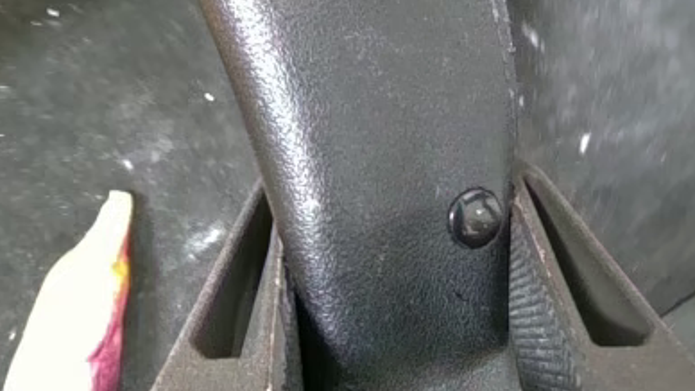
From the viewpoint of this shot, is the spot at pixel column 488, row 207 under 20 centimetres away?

yes

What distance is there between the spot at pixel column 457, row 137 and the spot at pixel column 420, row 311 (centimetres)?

Just about 4 centimetres.

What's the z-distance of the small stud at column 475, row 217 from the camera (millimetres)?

126 millimetres from the camera.

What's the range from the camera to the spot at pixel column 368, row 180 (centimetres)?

It's about 12 centimetres away.

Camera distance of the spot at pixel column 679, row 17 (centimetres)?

20 centimetres or so.

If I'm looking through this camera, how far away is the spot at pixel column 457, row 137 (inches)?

Roughly 5 inches from the viewpoint.

